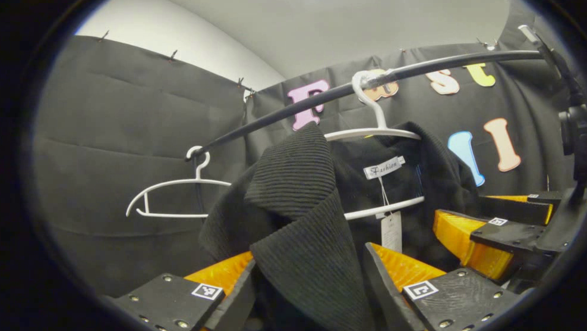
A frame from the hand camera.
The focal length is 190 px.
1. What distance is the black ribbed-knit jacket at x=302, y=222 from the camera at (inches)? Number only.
4.5
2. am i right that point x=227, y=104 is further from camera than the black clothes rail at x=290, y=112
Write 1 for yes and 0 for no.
1
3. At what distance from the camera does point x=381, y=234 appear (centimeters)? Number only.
19.8
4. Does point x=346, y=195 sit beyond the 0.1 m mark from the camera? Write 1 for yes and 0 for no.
1
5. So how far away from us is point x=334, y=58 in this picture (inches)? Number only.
89.5
